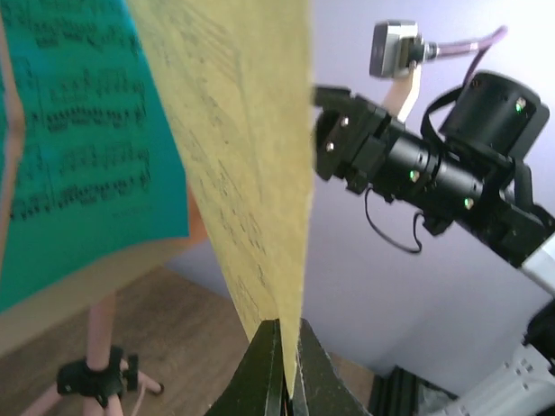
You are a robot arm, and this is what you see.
Which sits closer to the camera, pixel (468, 273) or pixel (312, 238), in this frame? pixel (468, 273)
Which sits closer to the camera, pixel (40, 127) or pixel (125, 259), in this frame? pixel (40, 127)
Which sits closer to the camera, pixel (13, 312) or pixel (504, 392), in this frame? pixel (13, 312)
the depth at pixel (177, 230) in centimeters? 25.0
Find the real distance, not the image one, between pixel (13, 312) and pixel (177, 230). Answer in centimeters. 10.4
Tell me how far it is between pixel (504, 392) and pixel (312, 238). Answer in centimeters. 47.5
